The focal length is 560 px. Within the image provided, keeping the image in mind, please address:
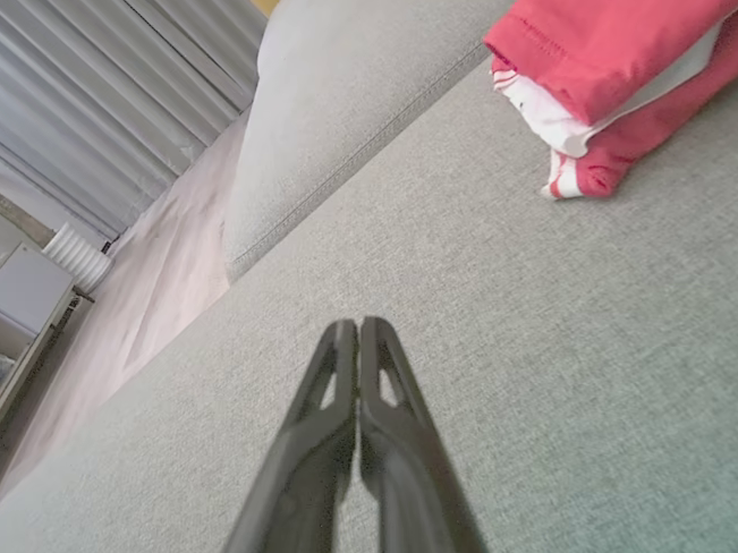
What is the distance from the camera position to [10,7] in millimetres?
3126

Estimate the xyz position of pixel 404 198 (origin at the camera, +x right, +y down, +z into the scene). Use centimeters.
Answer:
(2.0, -4.3, 31.4)

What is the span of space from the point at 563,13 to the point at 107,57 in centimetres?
368.8

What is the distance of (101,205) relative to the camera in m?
3.772

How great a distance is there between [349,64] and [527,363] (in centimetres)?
58.5

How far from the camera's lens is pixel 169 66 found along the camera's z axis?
3.379m

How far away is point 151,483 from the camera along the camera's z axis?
0.304 metres

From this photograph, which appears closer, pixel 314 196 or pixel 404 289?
pixel 404 289

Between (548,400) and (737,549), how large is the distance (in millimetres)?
60

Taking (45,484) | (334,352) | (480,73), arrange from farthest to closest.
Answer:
(45,484)
(480,73)
(334,352)

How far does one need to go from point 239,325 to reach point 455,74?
34.4 cm

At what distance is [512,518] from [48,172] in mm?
4156

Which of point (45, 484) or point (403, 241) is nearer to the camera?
point (403, 241)

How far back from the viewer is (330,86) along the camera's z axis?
0.686 metres

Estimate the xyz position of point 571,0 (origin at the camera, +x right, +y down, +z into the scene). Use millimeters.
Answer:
(84, -115, 236)

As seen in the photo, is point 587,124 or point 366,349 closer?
point 366,349

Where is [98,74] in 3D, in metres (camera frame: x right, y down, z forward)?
(-1.642, -1.227, 3.359)

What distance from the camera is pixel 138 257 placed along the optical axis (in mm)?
2884

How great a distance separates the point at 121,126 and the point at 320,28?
116.99 inches

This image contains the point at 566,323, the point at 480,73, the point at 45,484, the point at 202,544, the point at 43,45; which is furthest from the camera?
the point at 43,45

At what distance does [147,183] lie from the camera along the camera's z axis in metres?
3.720

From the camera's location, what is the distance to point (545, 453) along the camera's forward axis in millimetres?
161

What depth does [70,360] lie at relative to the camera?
250.5 cm
